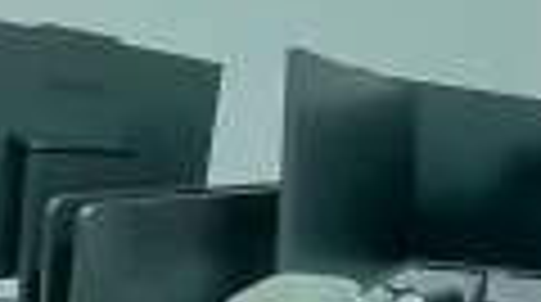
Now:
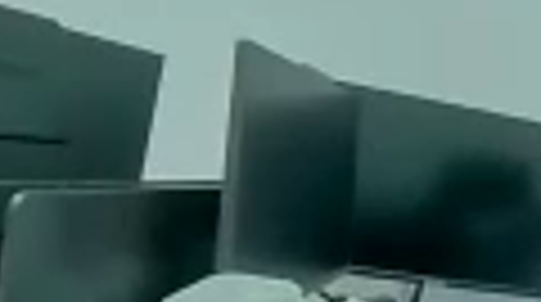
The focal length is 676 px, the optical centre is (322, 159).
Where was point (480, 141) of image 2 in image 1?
[540, 131]
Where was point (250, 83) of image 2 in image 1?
[302, 87]
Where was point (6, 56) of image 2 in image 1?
[70, 74]
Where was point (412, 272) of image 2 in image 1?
[477, 264]
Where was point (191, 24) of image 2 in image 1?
[249, 34]
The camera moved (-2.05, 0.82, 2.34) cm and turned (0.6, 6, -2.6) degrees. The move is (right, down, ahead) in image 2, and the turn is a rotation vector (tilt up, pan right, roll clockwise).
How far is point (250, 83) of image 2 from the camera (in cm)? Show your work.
Same point in image 1: (302, 87)
Lens distortion: small
Corrected for the turn = (302, 87) rotated by (-0.6, -6, 2.6) degrees = (234, 91)
Disparity in x = 234 - 250 = -16 px
Pixels from centre = 234 - 322 = -88 px
Depth = (focal length * move right - pixels from centre * move ahead) / disparity = (676 * (-2.05) - (-88) * 2.34) / (-16) = (-1385.8 - (-205.92)) / (-16) = -1179.88 / (-16) = 73.7 cm
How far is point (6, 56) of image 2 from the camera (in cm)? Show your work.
Same point in image 1: (70, 74)
Lens distortion: too large to triangulate
Depth by eye ~ 77.9 cm
